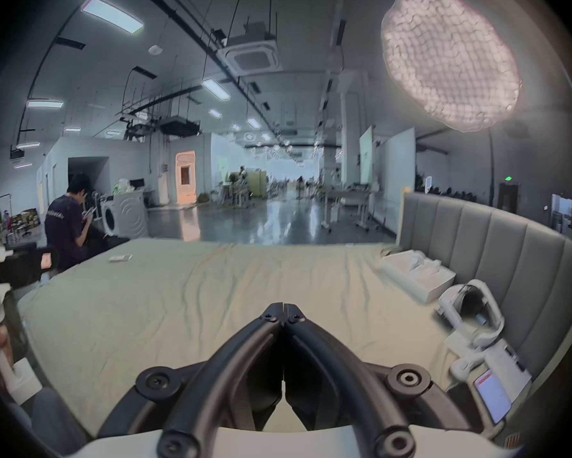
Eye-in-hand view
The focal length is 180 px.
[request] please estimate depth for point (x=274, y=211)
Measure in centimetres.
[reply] 523.5
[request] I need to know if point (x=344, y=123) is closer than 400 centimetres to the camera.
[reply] No.
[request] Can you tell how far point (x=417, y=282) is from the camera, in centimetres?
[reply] 52.7
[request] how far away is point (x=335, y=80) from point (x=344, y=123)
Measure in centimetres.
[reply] 167.9
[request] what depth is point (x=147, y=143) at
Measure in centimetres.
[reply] 580.6
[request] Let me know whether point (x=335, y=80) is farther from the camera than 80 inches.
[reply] Yes.
